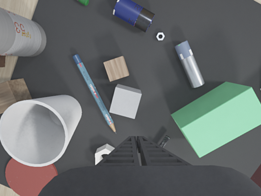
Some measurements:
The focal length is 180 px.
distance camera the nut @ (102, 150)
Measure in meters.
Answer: The camera is 0.275 m from the nut @ (102, 150).
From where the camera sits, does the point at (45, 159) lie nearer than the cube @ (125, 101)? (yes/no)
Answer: Yes
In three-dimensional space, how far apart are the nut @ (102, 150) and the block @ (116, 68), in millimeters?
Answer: My estimate is 128 mm.
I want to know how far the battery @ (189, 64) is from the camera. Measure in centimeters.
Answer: Around 24.8 cm.
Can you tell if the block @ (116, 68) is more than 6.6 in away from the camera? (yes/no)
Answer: Yes
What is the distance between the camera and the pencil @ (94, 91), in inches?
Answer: 10.5 in.
